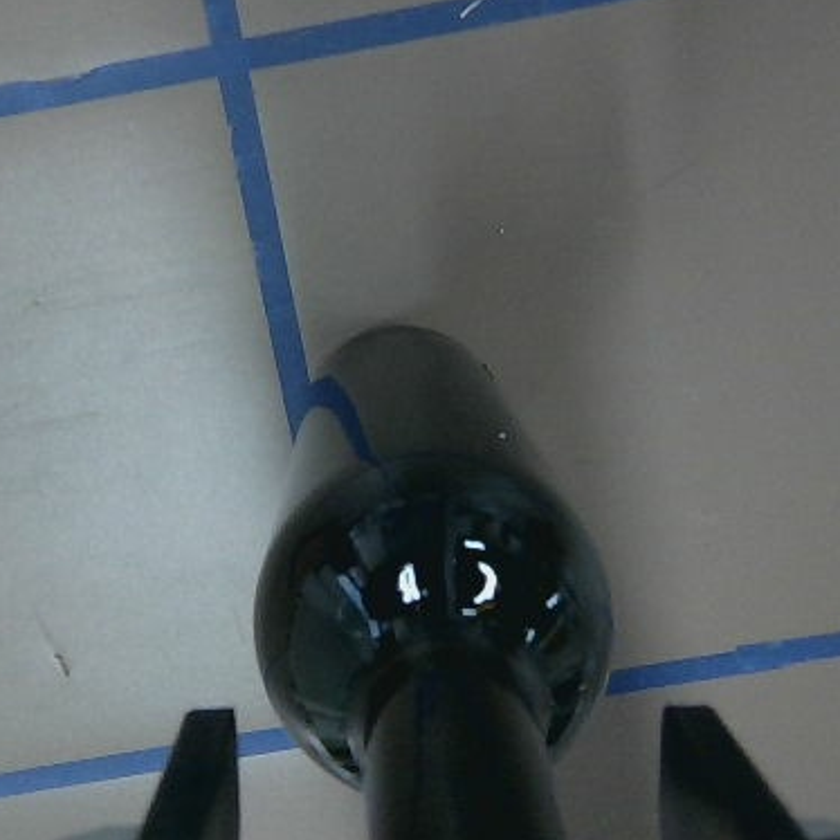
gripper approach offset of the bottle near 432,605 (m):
0.02
